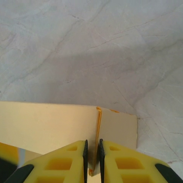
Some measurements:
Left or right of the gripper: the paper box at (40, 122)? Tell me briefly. Easy: left.
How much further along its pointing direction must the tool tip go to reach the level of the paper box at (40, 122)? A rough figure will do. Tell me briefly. 3 cm more.
